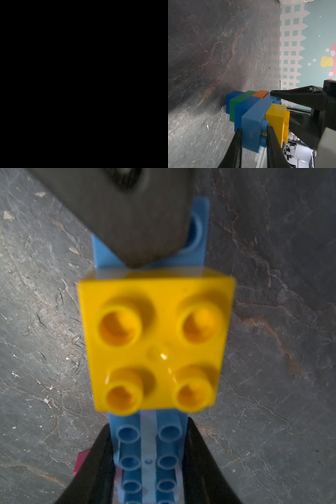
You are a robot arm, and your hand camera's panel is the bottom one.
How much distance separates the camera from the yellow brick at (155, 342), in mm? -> 43
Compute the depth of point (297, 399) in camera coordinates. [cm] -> 20.0
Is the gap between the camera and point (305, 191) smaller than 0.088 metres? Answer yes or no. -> no
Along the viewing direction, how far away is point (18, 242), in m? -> 0.108
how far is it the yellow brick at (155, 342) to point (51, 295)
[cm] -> 11.7
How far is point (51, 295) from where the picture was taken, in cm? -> 12.4
